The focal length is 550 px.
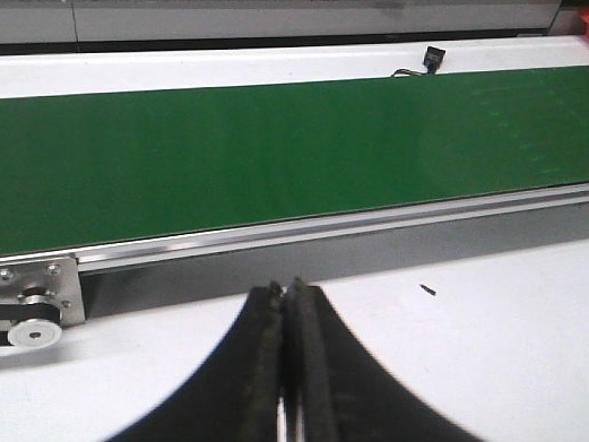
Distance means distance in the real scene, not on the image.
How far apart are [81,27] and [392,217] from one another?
39.0cm

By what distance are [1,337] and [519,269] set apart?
0.37 m

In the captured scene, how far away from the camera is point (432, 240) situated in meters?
0.46

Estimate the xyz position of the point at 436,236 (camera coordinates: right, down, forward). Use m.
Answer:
(0.117, 0.013, 0.459)

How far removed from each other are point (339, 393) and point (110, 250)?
27.0 centimetres

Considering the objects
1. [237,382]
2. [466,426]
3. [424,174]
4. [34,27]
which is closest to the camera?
[237,382]

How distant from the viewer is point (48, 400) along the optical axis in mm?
325

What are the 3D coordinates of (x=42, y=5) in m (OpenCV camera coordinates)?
(-0.241, -0.207, 0.521)

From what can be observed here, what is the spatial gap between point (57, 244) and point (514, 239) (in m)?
0.35

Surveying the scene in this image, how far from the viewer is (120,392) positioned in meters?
0.33

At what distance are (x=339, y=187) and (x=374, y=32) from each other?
0.36 metres

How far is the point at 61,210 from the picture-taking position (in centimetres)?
33.2

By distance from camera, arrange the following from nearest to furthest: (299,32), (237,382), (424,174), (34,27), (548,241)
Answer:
1. (237,382)
2. (424,174)
3. (548,241)
4. (34,27)
5. (299,32)

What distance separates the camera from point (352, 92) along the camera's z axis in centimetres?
46.2

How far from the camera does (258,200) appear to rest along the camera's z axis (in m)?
0.36

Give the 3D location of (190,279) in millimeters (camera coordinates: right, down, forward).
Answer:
(-74, 42, 397)

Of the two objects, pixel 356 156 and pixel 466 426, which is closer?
pixel 466 426

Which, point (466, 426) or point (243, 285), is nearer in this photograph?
point (466, 426)

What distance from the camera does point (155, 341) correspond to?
360 mm

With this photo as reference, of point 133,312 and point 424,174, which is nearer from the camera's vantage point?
point 133,312

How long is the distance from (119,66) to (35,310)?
32.7 cm

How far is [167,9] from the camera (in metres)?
0.57

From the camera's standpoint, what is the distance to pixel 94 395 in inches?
13.02
